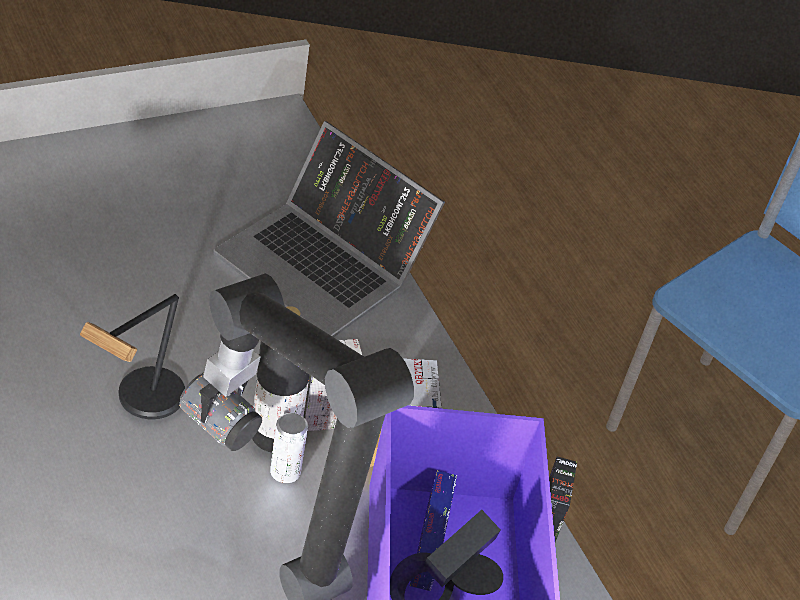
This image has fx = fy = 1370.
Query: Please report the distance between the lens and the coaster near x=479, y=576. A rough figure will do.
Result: approximately 2.1 m
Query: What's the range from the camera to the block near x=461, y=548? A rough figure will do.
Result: approximately 2.1 m
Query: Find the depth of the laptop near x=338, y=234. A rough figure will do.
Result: approximately 2.8 m
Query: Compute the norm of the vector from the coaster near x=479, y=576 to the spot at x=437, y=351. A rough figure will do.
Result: approximately 0.6 m
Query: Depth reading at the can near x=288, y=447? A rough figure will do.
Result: approximately 2.3 m
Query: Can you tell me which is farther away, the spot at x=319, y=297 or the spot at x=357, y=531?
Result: the spot at x=319, y=297
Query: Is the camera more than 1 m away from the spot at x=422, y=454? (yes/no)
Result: yes
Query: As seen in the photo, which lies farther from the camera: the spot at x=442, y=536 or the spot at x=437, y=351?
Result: the spot at x=437, y=351
